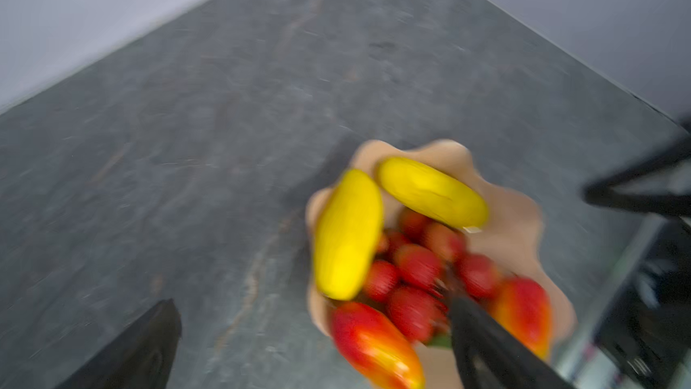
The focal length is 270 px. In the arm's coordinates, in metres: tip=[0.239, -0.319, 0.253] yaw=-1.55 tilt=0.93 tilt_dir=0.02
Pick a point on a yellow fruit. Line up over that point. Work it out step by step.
Yellow fruit: at (348, 229)
Where the gripper would land: (306, 310)
Error right in the picture ~ 0.040 m
Error up in the picture ~ 0.064 m
Picture right, in the arm's axes = (cos(yaw), sin(yaw)) = (cos(-1.55), sin(-1.55)) = (0.021, -1.000)
Picture up, in the arm's axes = (-sin(yaw), cos(yaw)) = (1.000, 0.021)
Move = error right * picture right + error up * picture up = 0.040 * (0.021, -1.000) + 0.064 * (1.000, 0.021) = (0.065, -0.039) m
Target = tip + move = (0.239, -0.319) + (0.065, -0.039) = (0.304, -0.358) m
Distance to move = sqrt(0.065**2 + (-0.039)**2) = 0.076 m
Already lined up (within 0.02 m)? 0.076 >= 0.02, so no
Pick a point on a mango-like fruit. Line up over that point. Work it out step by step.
Mango-like fruit: at (375, 347)
Where the gripper would land: (306, 310)
Error right in the picture ~ 0.055 m
Error up in the picture ~ -0.024 m
Picture right, in the arm's axes = (cos(yaw), sin(yaw)) = (cos(-1.55), sin(-1.55)) = (0.021, -1.000)
Picture up, in the arm's axes = (-sin(yaw), cos(yaw)) = (1.000, 0.021)
Move = error right * picture right + error up * picture up = 0.055 * (0.021, -1.000) + (-0.024) * (1.000, 0.021) = (-0.023, -0.056) m
Target = tip + move = (0.239, -0.319) + (-0.023, -0.056) = (0.216, -0.375) m
Distance to move = sqrt((-0.023)**2 + (-0.056)**2) = 0.061 m
Already lined up (within 0.02 m)? 0.061 >= 0.02, so no
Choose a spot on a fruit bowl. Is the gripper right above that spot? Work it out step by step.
Fruit bowl: at (506, 239)
Where the gripper would land: (306, 310)
Error right in the picture ~ 0.222 m
Error up in the picture ~ 0.063 m
Picture right, in the arm's axes = (cos(yaw), sin(yaw)) = (cos(-1.55), sin(-1.55)) = (0.021, -1.000)
Picture up, in the arm's axes = (-sin(yaw), cos(yaw)) = (1.000, 0.021)
Move = error right * picture right + error up * picture up = 0.222 * (0.021, -1.000) + 0.063 * (1.000, 0.021) = (0.068, -0.221) m
Target = tip + move = (0.239, -0.319) + (0.068, -0.221) = (0.307, -0.540) m
Distance to move = sqrt(0.068**2 + (-0.221)**2) = 0.231 m
Lined up (within 0.02 m)? 0.231 >= 0.02, so no
